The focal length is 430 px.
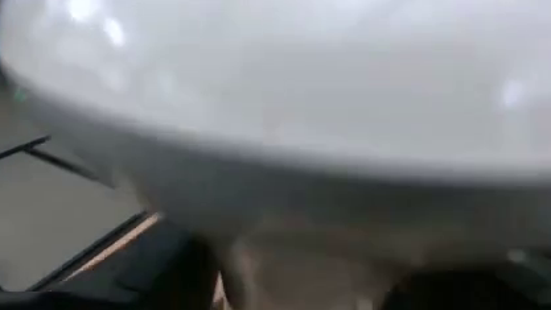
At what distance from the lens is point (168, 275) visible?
6.5 centimetres

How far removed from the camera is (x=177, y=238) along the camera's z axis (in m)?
0.08

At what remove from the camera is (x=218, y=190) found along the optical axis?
0.06 m

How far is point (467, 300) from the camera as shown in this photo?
73 mm

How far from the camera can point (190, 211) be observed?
0.210ft

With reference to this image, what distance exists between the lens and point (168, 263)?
6.7 centimetres

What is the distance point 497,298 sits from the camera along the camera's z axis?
6.5 cm
